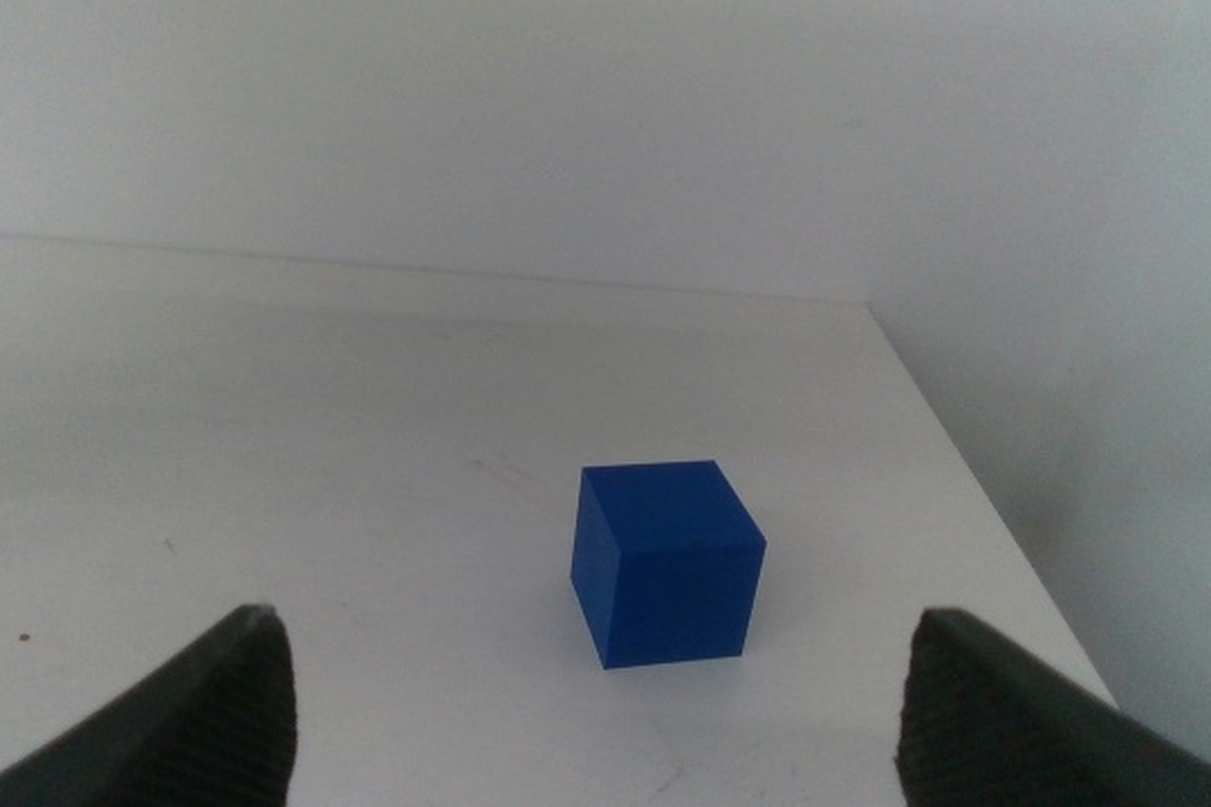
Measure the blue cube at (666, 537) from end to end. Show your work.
True span ~ 6.8 cm
Edges: (663, 465), (673, 660)
Span in the image = sqrt((673 - 663)**2 + (660 - 465)**2) = 195 px
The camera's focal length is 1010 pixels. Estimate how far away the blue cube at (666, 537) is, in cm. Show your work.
Depth = focal length * true span / span in the image = 1010 * 6.8 / 195 = 35.2 cm
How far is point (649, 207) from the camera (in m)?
0.63
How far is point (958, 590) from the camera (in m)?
0.41
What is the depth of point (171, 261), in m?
0.60
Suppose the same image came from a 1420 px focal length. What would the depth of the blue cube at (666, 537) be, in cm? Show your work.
Depth = focal length * true span / span in the image = 1420 * 6.8 / 195 = 49.5 cm
